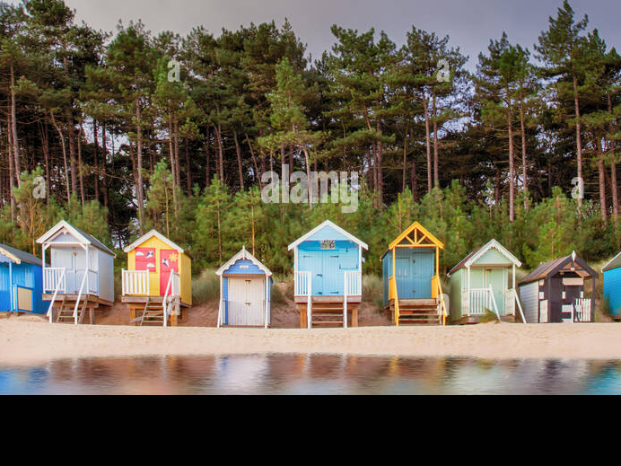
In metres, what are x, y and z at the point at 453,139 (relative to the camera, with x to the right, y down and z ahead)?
(9.23, -6.02, 48.08)

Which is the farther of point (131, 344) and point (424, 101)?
point (424, 101)

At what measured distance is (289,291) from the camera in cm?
3226

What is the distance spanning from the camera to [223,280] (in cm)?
2903

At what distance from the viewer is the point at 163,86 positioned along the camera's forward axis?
3856cm

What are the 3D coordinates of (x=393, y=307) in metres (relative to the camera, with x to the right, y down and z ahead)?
(3.21, 2.88, 28.89)

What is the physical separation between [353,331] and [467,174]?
28599 mm

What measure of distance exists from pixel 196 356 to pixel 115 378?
4344 millimetres

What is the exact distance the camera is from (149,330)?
23631 mm

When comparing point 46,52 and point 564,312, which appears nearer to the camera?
point 564,312

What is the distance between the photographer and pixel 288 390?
12.7 metres

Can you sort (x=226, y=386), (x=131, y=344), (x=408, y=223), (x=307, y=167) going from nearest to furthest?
1. (x=226, y=386)
2. (x=131, y=344)
3. (x=408, y=223)
4. (x=307, y=167)

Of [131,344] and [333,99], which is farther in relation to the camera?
[333,99]

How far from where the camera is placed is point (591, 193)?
159 feet

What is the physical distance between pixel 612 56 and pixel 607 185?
33.0 feet

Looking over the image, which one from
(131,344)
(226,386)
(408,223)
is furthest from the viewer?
(408,223)

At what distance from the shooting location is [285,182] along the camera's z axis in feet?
134

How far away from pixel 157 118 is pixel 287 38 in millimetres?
10185

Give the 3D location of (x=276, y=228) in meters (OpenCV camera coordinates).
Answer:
(-1.56, -0.21, 34.59)

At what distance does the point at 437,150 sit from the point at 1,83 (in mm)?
25497

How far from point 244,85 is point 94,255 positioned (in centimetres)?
1910

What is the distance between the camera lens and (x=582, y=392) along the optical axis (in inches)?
487

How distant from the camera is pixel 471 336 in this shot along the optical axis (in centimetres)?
2219
